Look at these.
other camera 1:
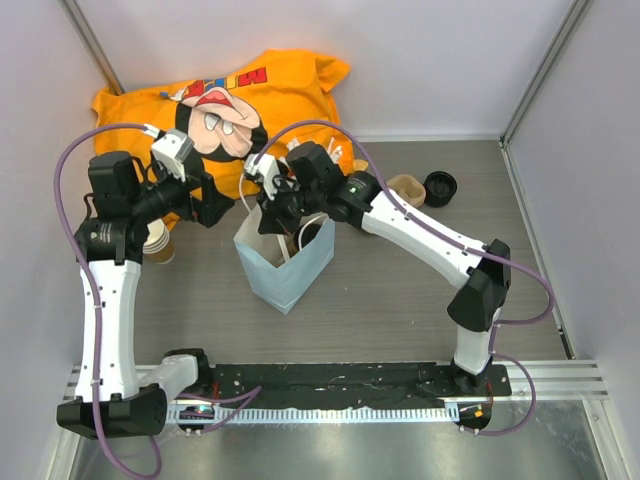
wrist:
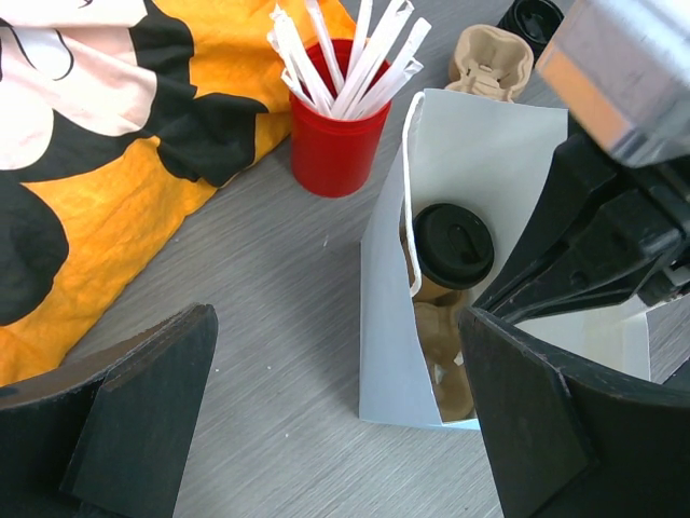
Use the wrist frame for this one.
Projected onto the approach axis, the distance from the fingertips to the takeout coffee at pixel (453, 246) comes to 0.180m.
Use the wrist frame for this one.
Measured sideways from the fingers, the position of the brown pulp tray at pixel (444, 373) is 0.113m right.
